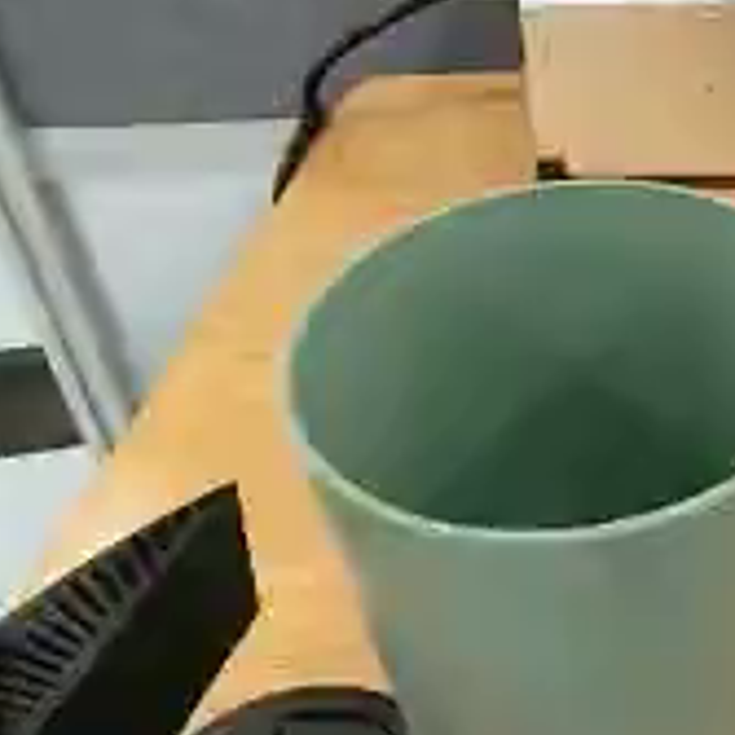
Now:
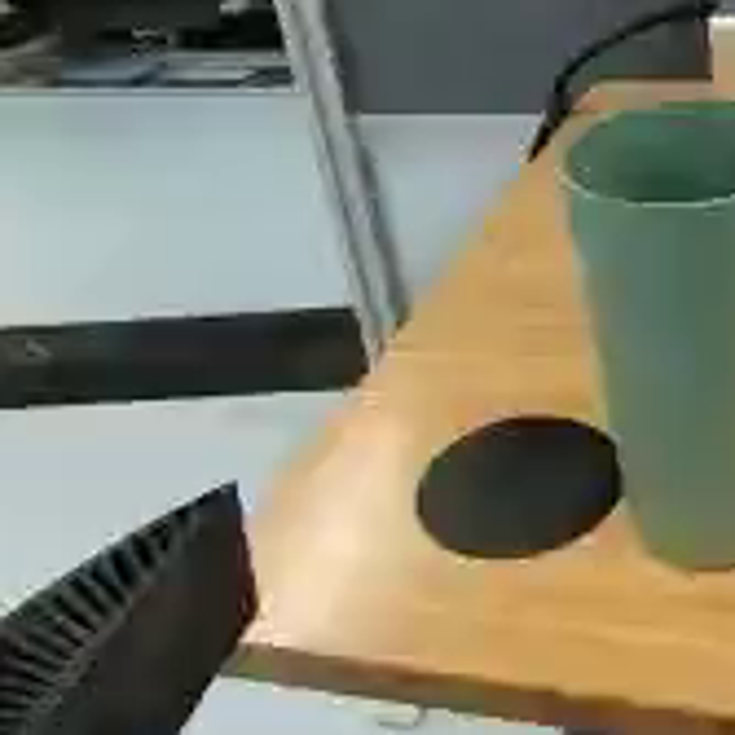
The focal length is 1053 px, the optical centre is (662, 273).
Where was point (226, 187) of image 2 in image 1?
out of view
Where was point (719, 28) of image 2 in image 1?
[531, 7]
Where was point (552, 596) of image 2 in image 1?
out of view
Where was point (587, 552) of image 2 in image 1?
out of view
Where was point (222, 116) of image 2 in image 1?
out of view
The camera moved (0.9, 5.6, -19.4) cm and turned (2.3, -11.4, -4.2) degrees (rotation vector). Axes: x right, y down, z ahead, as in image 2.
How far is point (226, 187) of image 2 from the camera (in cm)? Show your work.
In image 1: out of view, so can't triangulate
Depth ≈ 241.2 cm
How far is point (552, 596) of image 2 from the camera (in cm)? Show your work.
In image 1: out of view, so can't triangulate
Depth ≈ 40.4 cm
